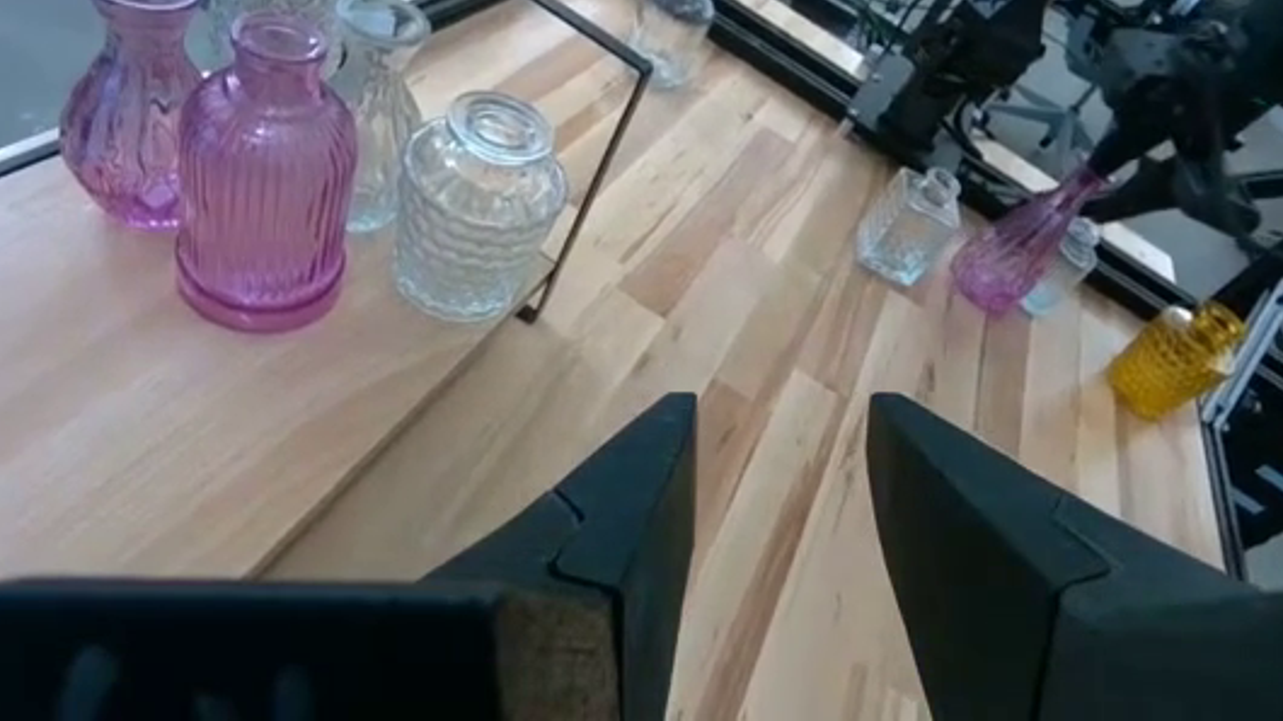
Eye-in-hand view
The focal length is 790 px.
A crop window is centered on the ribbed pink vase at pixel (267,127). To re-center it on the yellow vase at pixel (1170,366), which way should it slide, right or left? right
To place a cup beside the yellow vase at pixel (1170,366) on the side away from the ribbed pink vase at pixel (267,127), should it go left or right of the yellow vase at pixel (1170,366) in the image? right
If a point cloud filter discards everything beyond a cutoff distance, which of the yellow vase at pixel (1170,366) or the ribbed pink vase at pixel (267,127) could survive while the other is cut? the ribbed pink vase
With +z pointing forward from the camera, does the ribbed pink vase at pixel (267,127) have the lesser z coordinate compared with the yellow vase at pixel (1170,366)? yes
